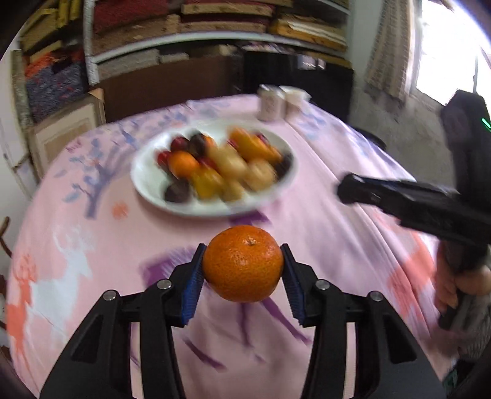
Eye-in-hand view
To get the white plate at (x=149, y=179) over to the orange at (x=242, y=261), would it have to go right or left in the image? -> right
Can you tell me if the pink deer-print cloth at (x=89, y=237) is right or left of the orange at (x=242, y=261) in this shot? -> left
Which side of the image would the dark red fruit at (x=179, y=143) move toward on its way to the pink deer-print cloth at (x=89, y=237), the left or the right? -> left
